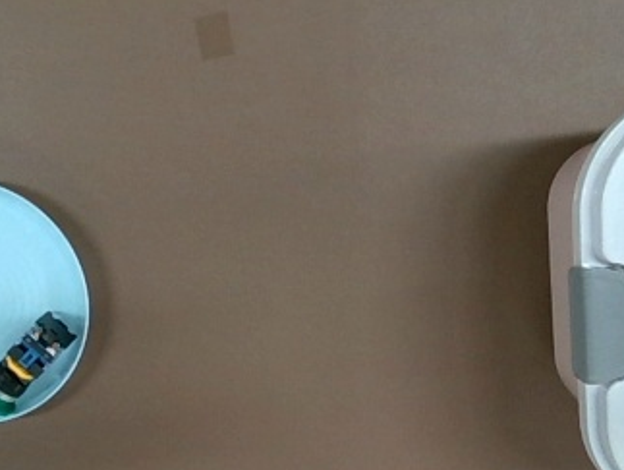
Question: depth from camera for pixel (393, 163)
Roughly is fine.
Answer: about 22 in

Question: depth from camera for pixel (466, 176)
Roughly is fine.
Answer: about 22 in

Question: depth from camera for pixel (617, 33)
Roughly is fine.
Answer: about 22 in

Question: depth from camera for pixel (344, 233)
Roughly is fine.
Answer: about 22 in

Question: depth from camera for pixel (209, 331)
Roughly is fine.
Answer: about 22 in

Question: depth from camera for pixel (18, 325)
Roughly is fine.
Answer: about 22 in

